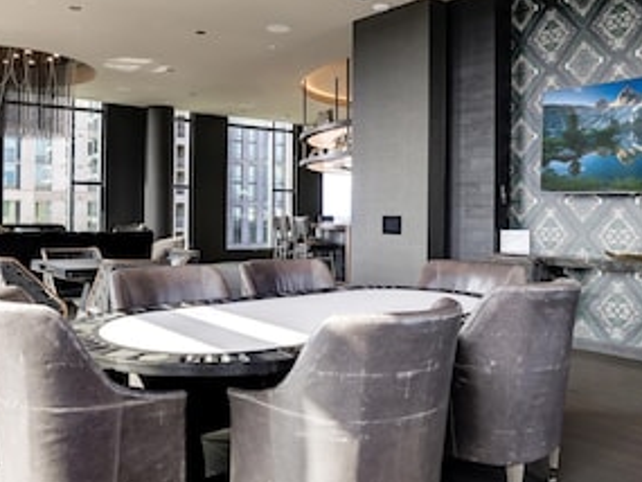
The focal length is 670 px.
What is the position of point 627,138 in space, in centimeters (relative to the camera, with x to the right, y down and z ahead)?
(266, -90, 602)

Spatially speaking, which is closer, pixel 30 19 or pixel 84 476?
pixel 84 476

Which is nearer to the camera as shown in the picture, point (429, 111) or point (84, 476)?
point (84, 476)

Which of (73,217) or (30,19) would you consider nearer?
(30,19)

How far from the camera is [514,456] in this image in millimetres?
2885

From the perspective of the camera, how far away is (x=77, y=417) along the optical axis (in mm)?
2123

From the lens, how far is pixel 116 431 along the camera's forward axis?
2193 mm

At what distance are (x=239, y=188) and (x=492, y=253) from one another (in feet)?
34.4

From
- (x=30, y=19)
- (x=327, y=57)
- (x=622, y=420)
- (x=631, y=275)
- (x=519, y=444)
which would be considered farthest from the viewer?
(x=327, y=57)

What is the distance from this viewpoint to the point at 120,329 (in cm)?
274

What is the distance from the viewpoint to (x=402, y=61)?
7263mm

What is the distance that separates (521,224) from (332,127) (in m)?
3.02

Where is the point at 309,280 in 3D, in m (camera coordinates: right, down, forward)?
(-0.08, 0.25, 4.37)

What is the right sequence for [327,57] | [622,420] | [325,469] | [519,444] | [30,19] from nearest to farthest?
1. [325,469]
2. [519,444]
3. [622,420]
4. [30,19]
5. [327,57]

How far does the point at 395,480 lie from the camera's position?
7.28 feet

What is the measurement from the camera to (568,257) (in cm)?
631

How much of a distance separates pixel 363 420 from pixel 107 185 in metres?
12.9

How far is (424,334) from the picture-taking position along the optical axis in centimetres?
215

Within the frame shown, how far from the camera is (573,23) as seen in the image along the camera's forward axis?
6.49 metres

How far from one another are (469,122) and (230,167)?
398 inches

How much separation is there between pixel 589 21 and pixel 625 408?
143 inches

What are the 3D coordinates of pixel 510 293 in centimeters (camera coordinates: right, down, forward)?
(77, 21, 280)

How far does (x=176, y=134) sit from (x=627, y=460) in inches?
509
